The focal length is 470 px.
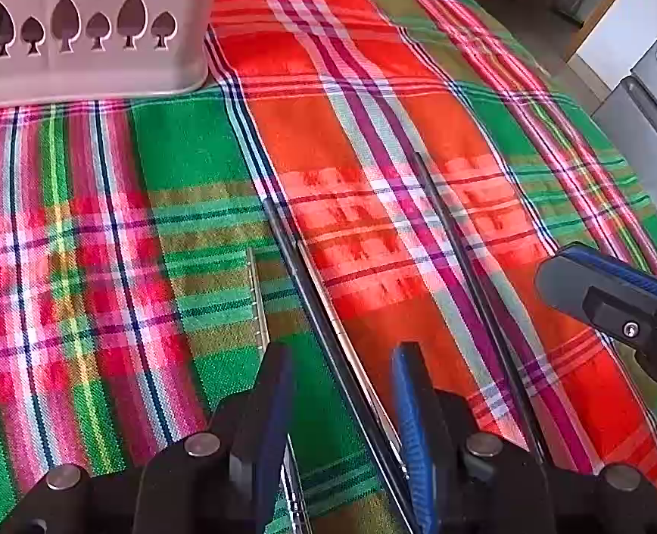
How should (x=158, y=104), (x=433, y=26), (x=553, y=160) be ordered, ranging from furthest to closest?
(x=433, y=26), (x=553, y=160), (x=158, y=104)

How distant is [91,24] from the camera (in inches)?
5.86

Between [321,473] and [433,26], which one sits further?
[433,26]

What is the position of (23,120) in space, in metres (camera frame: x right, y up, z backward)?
(-0.127, 0.058, -0.155)

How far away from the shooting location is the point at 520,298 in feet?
0.657

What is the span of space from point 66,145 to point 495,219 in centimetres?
19.7

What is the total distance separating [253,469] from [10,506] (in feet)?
0.281

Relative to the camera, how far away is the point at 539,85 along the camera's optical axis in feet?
1.037

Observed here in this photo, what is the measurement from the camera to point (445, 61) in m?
0.282

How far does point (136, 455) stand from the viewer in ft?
0.386

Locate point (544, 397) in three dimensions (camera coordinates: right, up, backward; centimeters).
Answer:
(9.0, -5.6, -17.7)

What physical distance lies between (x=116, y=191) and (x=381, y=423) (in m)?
0.124

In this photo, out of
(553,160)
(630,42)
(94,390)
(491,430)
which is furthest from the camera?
(630,42)

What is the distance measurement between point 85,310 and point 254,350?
56 mm

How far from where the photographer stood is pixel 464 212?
0.214 m

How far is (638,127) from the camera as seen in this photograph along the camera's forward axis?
0.787 m

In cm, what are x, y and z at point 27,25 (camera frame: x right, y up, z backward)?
(-11.9, 9.1, -13.5)

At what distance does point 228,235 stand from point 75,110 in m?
0.088

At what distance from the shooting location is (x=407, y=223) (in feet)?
0.650

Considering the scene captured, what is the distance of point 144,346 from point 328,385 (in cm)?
6.0

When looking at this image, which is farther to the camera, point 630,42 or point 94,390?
point 630,42

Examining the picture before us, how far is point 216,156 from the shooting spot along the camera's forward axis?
0.593 feet

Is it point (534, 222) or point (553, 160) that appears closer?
point (534, 222)
